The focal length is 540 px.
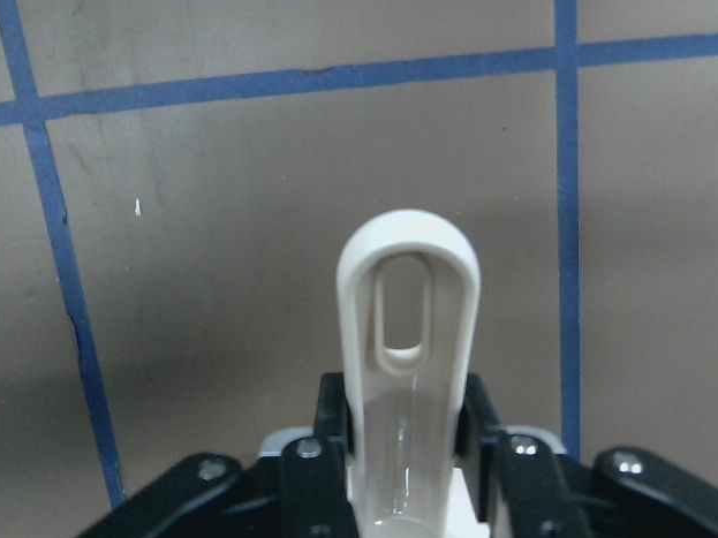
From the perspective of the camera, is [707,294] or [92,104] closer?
[92,104]

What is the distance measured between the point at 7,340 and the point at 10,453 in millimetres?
62

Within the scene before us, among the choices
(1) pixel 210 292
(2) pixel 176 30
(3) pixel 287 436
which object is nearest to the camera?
(3) pixel 287 436

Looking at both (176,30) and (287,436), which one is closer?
(287,436)

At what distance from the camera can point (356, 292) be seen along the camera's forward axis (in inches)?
4.87

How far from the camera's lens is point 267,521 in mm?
101

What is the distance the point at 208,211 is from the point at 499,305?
146 mm

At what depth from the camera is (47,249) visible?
253 mm

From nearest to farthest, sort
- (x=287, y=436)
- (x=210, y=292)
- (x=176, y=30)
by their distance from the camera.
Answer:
(x=287, y=436) < (x=176, y=30) < (x=210, y=292)

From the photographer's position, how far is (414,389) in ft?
0.490

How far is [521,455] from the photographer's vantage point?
106 millimetres

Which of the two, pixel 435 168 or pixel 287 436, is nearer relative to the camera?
pixel 287 436

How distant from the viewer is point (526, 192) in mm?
251

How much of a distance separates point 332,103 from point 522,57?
8.7 centimetres

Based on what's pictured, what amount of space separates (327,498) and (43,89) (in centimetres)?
23.3

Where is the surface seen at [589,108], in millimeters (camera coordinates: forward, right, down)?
(243, 105, -73)

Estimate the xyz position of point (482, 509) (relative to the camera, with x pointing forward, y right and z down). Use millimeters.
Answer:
(121, 28, 54)

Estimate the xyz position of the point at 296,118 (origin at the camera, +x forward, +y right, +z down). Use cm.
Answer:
(24.2, -2.8, -6.8)

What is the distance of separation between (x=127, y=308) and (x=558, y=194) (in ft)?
0.696

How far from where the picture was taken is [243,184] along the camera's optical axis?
24.8 cm

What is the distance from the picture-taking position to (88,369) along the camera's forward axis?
0.877 feet

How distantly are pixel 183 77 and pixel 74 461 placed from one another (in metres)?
0.200

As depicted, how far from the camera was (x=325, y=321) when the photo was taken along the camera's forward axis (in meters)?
0.264
